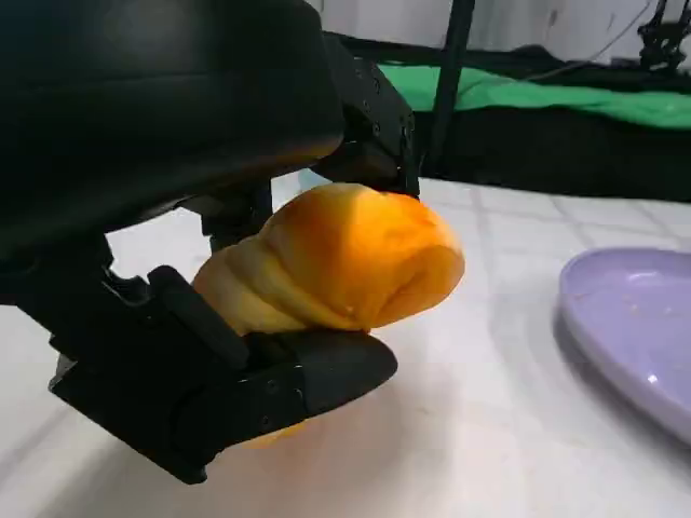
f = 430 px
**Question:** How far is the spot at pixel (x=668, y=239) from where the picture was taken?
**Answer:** ~38.6 cm

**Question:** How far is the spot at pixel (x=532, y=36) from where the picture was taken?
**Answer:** ~104.0 cm

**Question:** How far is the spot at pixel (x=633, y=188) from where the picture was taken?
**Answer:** ~47.5 cm

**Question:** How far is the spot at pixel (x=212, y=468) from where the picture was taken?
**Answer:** ~15.1 cm

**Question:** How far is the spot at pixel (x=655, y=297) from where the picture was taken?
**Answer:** ~26.3 cm

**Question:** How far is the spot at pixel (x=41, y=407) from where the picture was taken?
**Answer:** ~16.9 cm

